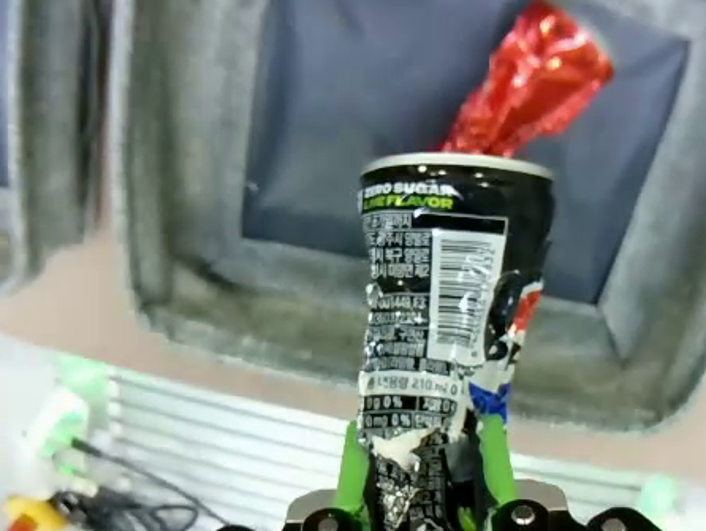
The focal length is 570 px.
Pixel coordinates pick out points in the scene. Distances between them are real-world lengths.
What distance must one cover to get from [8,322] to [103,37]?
0.752ft

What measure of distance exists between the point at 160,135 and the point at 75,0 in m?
0.085

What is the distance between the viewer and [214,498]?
0.633 meters

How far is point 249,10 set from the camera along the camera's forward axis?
0.264m

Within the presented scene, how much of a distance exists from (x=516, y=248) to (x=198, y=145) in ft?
0.673

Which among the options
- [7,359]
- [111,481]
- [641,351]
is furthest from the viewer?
[111,481]

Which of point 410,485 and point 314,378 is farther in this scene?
point 314,378

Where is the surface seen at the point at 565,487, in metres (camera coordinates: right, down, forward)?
(0.228, 0.239, 0.564)

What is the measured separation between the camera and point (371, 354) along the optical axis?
0.467ft

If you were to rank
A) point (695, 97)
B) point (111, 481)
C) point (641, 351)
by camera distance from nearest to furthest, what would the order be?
point (695, 97), point (641, 351), point (111, 481)

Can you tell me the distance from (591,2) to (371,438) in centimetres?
22.7

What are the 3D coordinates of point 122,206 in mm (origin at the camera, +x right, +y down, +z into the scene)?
(-100, -26, 239)

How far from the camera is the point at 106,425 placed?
59.8cm

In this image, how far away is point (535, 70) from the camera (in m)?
0.221

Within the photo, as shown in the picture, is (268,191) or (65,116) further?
(268,191)

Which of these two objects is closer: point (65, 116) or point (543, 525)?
point (543, 525)

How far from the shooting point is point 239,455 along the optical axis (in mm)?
596

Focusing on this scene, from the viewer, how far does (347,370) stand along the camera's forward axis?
0.274 meters

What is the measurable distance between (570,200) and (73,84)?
26.4 centimetres

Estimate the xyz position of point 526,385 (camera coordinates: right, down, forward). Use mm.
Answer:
(89, 62, 285)

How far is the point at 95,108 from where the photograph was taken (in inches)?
11.65

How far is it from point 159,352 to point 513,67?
28.3cm

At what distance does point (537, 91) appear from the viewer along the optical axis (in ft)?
0.747
